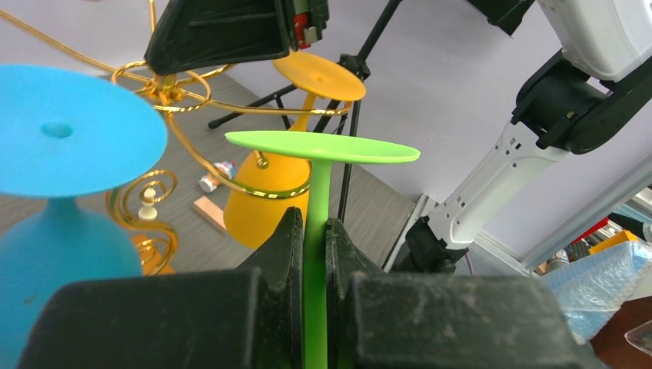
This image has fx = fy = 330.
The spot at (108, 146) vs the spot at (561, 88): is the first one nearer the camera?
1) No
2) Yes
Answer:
2) Yes
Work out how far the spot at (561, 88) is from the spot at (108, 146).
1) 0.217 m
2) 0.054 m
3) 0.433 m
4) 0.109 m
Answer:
3) 0.433 m
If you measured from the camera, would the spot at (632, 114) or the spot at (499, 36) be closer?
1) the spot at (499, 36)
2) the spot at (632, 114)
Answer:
2) the spot at (632, 114)
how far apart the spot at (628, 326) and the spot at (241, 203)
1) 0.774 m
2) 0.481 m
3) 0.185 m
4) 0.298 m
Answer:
1) 0.774 m
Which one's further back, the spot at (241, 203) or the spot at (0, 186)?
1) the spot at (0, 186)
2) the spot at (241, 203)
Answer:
2) the spot at (241, 203)
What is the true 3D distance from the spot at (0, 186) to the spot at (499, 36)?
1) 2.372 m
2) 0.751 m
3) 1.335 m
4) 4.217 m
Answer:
2) 0.751 m
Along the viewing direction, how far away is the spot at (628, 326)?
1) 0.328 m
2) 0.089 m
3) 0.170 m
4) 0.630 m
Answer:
4) 0.630 m
